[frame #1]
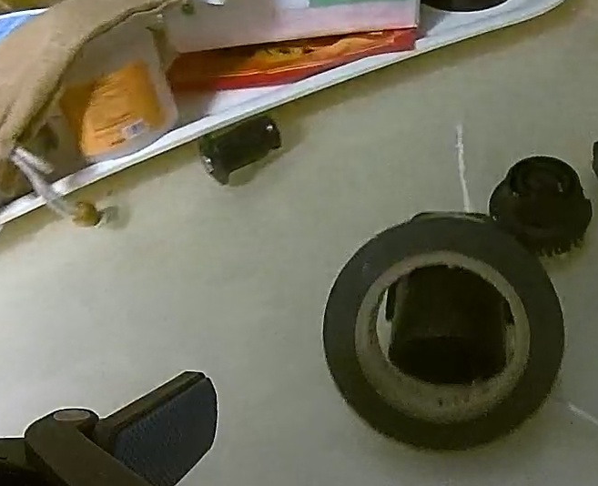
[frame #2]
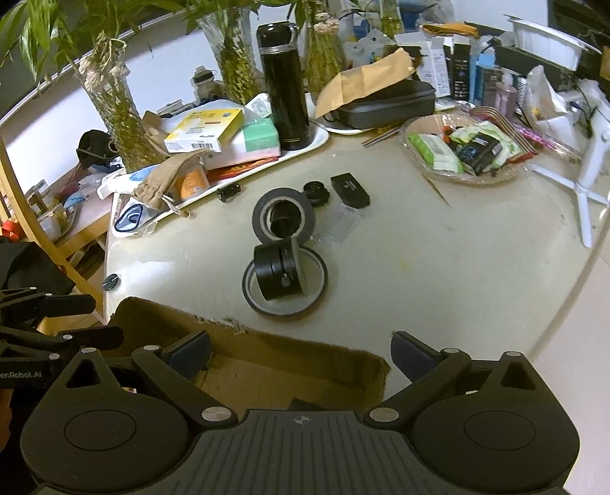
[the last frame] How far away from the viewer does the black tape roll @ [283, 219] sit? 332 mm
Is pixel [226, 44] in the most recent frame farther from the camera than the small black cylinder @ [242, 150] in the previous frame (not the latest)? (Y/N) Y
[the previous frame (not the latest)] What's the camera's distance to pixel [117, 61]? 294 mm
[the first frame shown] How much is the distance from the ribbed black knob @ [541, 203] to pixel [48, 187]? 209 mm
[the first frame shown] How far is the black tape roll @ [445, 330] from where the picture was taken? 205 mm
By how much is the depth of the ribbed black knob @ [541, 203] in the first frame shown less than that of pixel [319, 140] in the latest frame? 245 mm
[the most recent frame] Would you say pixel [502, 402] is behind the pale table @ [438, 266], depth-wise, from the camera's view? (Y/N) N
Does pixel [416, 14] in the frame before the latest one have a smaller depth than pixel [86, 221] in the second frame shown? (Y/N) Y
